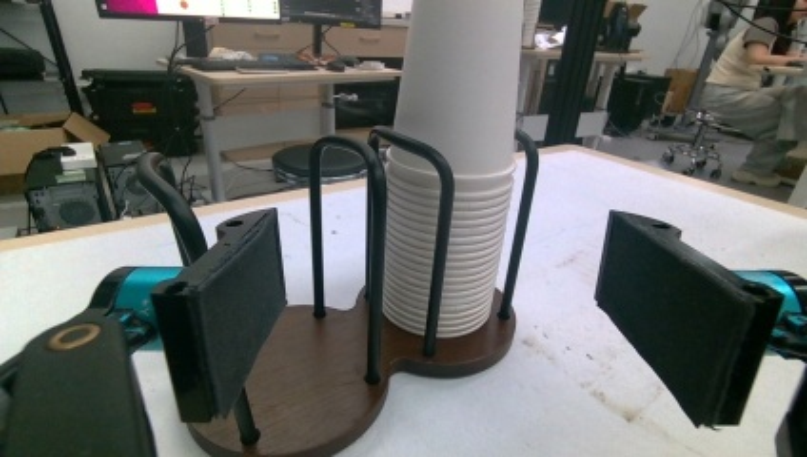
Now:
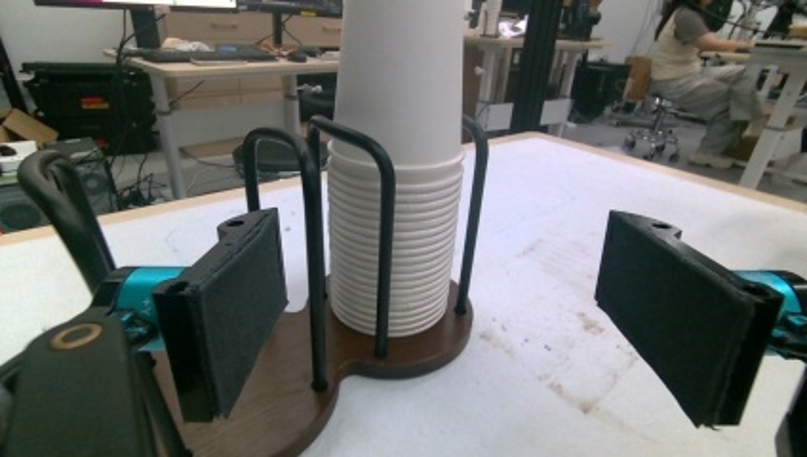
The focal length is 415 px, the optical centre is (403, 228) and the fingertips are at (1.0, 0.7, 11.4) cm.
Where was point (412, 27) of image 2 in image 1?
[475, 45]
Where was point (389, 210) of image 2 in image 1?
[446, 216]
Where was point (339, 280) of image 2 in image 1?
[391, 282]
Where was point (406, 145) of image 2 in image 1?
[462, 155]
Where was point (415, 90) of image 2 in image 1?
[474, 104]
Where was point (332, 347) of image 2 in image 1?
[383, 344]
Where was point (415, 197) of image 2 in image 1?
[469, 204]
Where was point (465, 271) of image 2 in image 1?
[510, 278]
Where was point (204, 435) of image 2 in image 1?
[269, 417]
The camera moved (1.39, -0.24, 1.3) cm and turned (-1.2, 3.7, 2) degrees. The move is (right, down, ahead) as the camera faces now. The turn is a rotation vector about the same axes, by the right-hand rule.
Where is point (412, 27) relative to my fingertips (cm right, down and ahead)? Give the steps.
Match in image 1: (475, 45)
Lens distortion: small
With the camera's turn undone = (475, 45) rotated by (1.2, -3.7, -2) degrees = (442, 34)
Shift in x = 442 - 412 = 30 px
Pixels from centre = 442 - 403 = 39 px
Depth = (focal length * move right - pixels from centre * move ahead) / shift = (415 * 1.39 - 39 * 1.3) / 30 = (576.85 - 50.7) / 30 = 526.15 / 30 = 17.5 cm
Right of the camera = (x - centre x) * depth / focal length = (412 - 403) * 17.5 / 415 = 0.4 cm
Down from the camera = (y - centre y) * depth / focal length = (27 - 228) * 17.5 / 415 = -8.5 cm
Offset = (right, down, depth) - fingertips = (0.4, -8.5, 17.5) - (1.0, 0.7, 11.4) = (-0.6, -9.2, 6.1) cm
Is that point where the fingertips would close? no
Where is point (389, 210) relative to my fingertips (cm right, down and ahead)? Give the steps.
Match in image 1: (446, 216)
Lens distortion: small
With the camera's turn undone = (446, 216) rotated by (1.2, -3.7, -2) degrees = (418, 206)
Shift in x = 418 - 389 = 29 px
Pixels from centre = 418 - 403 = 15 px
Depth = (focal length * move right - pixels from centre * move ahead) / shift = (415 * 1.39 - 15 * 1.3) / 29 = (576.85 - 19.5) / 29 = 557.35 / 29 = 19.2 cm
Right of the camera = (x - centre x) * depth / focal length = (389 - 403) * 19.2 / 415 = -0.6 cm
Down from the camera = (y - centre y) * depth / focal length = (210 - 228) * 19.2 / 415 = -0.8 cm
Offset = (right, down, depth) - fingertips = (-0.6, -0.8, 19.2) - (1.0, 0.7, 11.4) = (-1.6, -1.5, 7.8) cm
Is that point where the fingertips would close? no
